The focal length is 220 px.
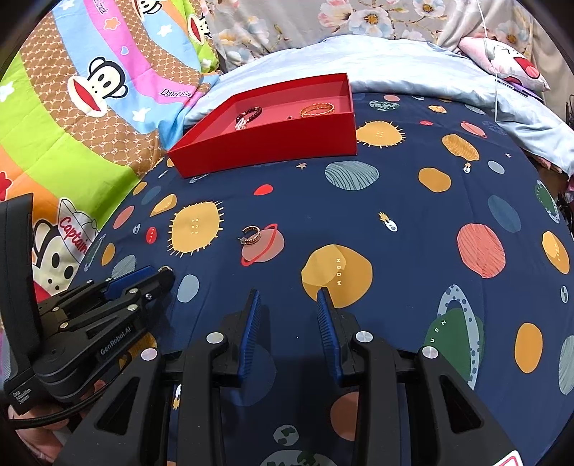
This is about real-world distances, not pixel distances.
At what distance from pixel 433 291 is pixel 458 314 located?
23 mm

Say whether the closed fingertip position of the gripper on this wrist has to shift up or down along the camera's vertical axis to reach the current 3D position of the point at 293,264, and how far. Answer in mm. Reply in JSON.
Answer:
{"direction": "up", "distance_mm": 21}

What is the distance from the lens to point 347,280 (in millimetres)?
136

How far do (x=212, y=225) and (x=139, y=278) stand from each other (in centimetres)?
8.7

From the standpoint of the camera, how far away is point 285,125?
0.20 m

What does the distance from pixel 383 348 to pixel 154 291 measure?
159 millimetres

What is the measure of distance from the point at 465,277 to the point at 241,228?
180 millimetres

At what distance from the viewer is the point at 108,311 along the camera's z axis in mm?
99

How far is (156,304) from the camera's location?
0.537 ft

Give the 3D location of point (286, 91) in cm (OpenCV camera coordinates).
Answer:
(-0.3, -29.2, 36.2)

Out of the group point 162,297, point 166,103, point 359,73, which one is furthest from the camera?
point 166,103

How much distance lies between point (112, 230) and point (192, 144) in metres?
0.20

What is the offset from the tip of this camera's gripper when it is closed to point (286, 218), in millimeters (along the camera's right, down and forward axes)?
(-3, -55, 54)

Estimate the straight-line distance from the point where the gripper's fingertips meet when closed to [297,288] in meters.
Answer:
0.01

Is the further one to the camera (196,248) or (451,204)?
(196,248)

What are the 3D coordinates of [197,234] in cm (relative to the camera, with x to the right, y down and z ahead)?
(-8.8, -0.6, 20.3)

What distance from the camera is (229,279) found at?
161mm

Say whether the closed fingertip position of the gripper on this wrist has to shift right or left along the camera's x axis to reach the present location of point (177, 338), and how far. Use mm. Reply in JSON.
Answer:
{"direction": "left", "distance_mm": 84}

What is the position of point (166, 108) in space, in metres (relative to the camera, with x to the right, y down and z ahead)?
(-0.321, -0.352, 0.445)

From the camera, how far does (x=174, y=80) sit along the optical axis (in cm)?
51.1

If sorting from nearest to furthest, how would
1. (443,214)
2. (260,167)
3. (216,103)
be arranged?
(443,214) → (260,167) → (216,103)

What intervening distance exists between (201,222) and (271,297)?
0.378 feet

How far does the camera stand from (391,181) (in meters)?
0.18

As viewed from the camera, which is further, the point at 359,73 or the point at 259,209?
the point at 359,73

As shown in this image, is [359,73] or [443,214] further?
[359,73]

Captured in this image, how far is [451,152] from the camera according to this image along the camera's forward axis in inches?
7.31

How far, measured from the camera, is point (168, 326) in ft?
0.48
